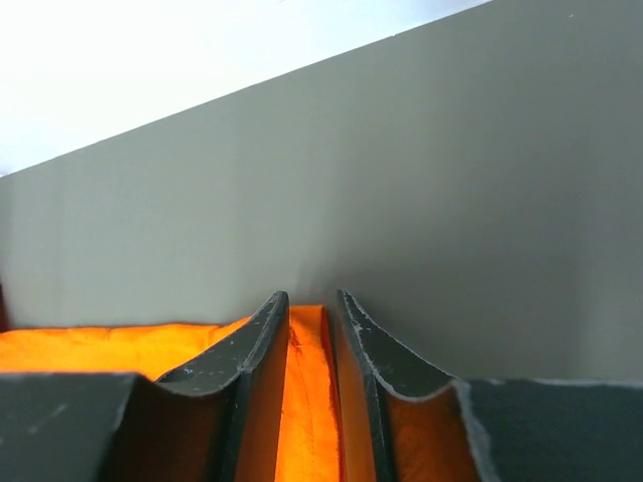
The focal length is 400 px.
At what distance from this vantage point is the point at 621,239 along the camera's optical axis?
0.353 feet

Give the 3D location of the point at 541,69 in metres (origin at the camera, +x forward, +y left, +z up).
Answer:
(0.121, -0.068, 0.054)

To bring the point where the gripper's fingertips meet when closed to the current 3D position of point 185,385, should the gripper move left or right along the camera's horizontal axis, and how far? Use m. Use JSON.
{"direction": "left", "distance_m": 0.019}

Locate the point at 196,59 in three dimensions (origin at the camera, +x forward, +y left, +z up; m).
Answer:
(0.180, 0.058, 0.085)

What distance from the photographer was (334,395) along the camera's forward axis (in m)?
0.155

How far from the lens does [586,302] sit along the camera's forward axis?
0.112 metres

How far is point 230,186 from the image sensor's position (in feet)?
0.664

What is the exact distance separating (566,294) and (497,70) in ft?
0.244

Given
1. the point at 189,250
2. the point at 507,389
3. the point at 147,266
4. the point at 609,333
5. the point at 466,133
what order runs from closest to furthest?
the point at 507,389, the point at 609,333, the point at 466,133, the point at 189,250, the point at 147,266

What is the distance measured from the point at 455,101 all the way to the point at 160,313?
0.196 meters

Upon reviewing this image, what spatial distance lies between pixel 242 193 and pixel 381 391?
0.151 meters

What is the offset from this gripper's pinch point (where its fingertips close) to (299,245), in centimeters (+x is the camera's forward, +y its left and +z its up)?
(2.5, 0.6, 2.0)

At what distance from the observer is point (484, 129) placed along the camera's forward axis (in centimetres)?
13.0

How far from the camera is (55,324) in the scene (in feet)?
1.057

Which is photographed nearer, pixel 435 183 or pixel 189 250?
pixel 435 183

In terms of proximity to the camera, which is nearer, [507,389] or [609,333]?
[507,389]

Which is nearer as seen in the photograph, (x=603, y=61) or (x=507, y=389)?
(x=507, y=389)

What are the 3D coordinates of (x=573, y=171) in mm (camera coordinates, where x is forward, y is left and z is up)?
(115, -74, 22)

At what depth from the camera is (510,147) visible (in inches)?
4.93

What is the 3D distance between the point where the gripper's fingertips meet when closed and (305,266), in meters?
0.025

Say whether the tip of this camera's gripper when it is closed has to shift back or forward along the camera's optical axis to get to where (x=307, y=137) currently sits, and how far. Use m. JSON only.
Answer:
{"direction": "forward", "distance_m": 0.025}

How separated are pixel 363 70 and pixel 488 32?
48mm

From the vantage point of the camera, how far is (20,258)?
14.69 inches

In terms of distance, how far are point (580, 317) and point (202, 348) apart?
0.164 meters

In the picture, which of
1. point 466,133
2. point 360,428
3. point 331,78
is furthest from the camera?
point 331,78

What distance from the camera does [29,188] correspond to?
1.193 ft
